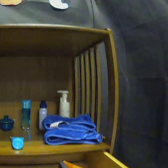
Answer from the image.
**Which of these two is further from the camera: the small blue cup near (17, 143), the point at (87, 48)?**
point at (87, 48)

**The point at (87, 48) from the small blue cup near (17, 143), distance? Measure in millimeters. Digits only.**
474

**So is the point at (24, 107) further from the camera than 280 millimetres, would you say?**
Yes.

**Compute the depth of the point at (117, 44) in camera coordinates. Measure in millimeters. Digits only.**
1198

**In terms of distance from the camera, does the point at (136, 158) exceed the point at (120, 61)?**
No.

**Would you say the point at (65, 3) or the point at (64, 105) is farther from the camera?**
point at (65, 3)

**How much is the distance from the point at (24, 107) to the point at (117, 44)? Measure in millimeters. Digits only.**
910

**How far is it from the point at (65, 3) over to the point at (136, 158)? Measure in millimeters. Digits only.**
1426

